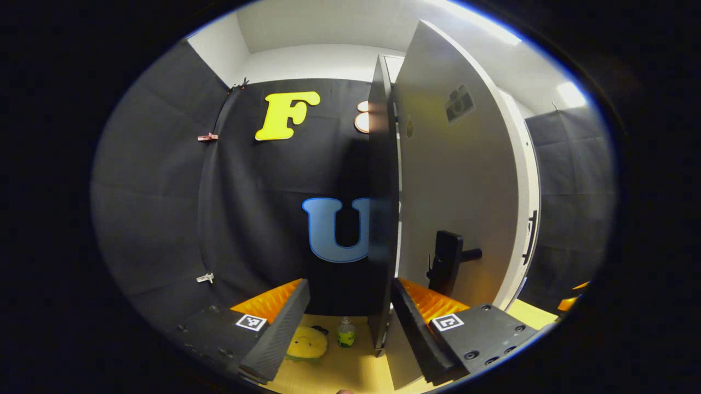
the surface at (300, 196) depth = 66.3 cm
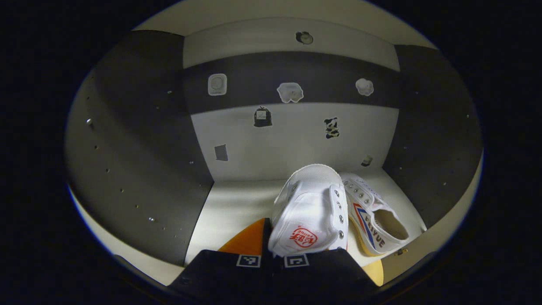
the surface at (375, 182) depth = 29.2 cm
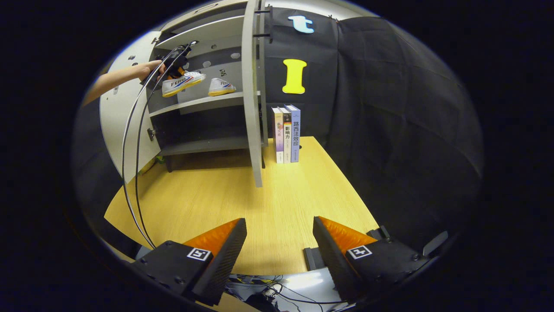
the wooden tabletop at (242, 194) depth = 43.2 cm
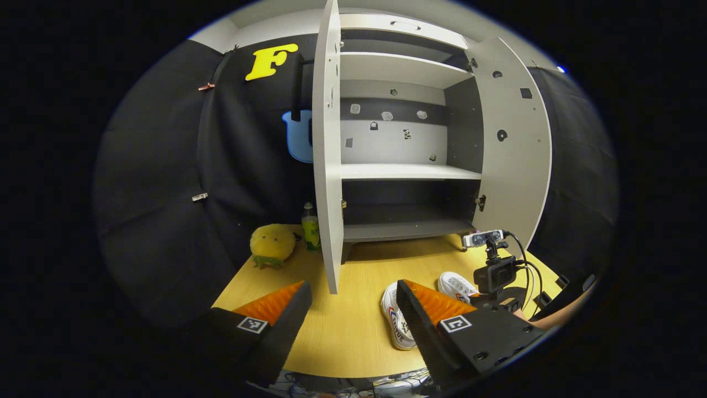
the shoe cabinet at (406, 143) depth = 68.6 cm
